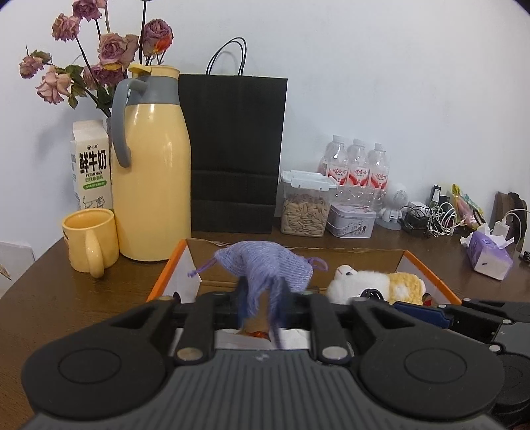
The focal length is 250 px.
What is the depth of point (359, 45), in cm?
51.5
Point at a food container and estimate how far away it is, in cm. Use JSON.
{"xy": [308, 192], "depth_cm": 50.7}
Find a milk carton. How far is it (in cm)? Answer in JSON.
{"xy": [91, 163], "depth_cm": 38.4}
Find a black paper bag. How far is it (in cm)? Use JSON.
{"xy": [232, 115], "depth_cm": 45.9}
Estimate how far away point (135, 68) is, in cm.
26.9
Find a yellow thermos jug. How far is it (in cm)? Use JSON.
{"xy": [151, 148], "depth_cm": 32.4}
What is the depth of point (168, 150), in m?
0.342
